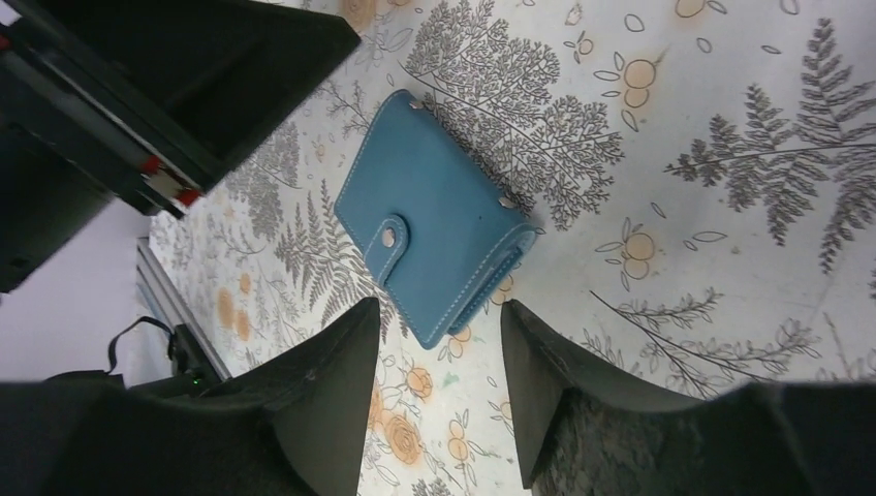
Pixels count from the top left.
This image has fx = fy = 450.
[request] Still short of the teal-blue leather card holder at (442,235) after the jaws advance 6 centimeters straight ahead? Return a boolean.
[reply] false
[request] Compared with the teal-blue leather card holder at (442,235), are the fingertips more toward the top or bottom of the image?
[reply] bottom
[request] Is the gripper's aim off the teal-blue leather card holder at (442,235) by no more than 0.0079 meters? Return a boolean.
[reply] false
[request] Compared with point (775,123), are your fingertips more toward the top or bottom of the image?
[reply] bottom
